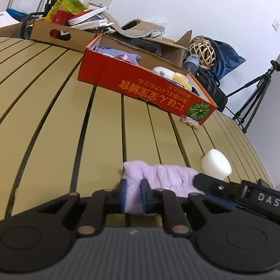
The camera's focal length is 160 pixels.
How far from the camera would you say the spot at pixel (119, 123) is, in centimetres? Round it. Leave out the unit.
26

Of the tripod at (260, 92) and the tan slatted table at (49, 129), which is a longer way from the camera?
tripod

